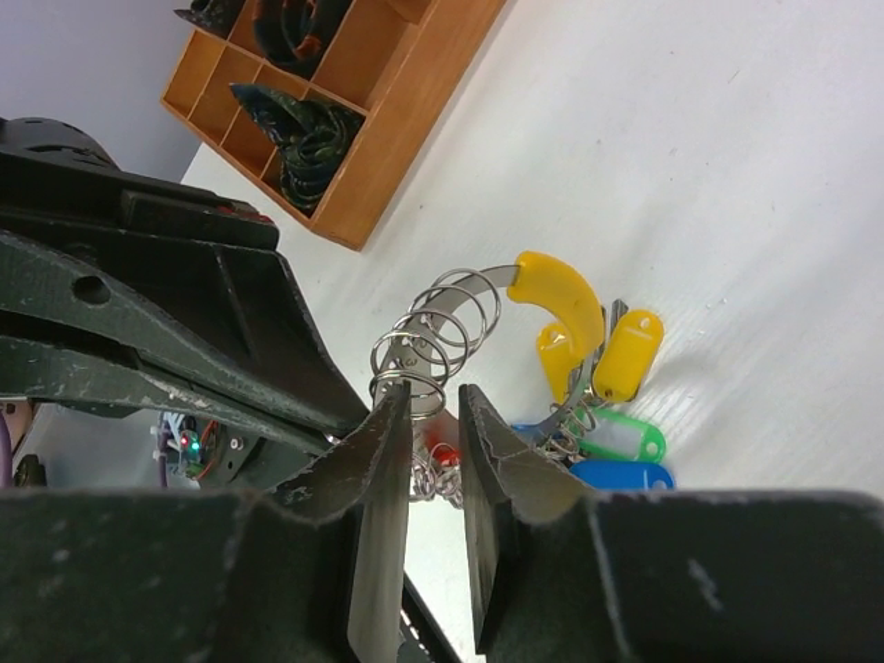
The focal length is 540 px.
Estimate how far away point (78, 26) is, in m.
0.519
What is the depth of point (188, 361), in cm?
14.3
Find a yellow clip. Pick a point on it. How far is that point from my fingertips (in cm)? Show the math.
Where the fingertips would meet: pixel (435, 394), depth ~ 14.9 cm
Yellow clip: pixel (627, 358), depth ~ 25.8 cm
Ahead = object depth - fingertip depth = 25.8 - 14.9 = 10.9 cm
Right of the fingertips ~ 9.1 cm
Down from the fingertips ~ -0.5 cm
Straight-line distance = sqrt(ahead**2 + right**2 + down**2) = sqrt(10.9**2 + 9.1**2 + (-0.5)**2) = 14.2 cm
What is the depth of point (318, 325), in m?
0.418
